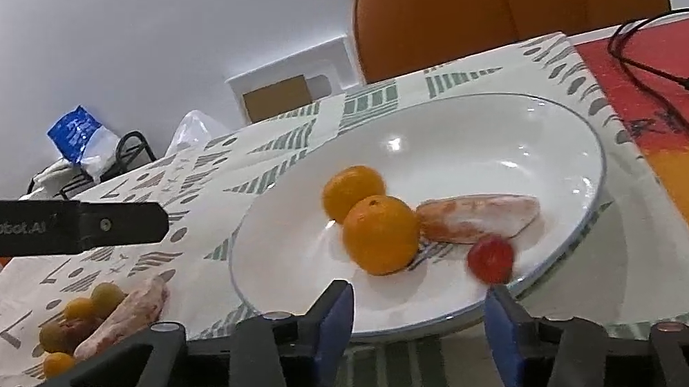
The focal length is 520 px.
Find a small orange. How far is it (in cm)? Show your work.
Pixel: (380, 227)
Edges: (353, 206), (409, 262)
Apparent size = √((409 − 353)² + (262 − 206)²) = 79 px
Real size ≈ 4.1 cm
Distance from the camera = focal length × real size / apparent size = 520 × 4.1 / 79 = 27.0 cm
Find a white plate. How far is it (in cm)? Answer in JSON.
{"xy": [472, 142], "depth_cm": 32.6}
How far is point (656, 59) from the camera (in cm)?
40.8
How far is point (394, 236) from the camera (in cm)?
25.3
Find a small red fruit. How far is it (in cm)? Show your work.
Pixel: (491, 258)
Edges: (466, 260), (513, 260)
Apparent size = 513 − 466 = 47 px
Real size ≈ 2.1 cm
Distance from the camera = focal length × real size / apparent size = 520 × 2.1 / 47 = 23.2 cm
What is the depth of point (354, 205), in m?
0.273
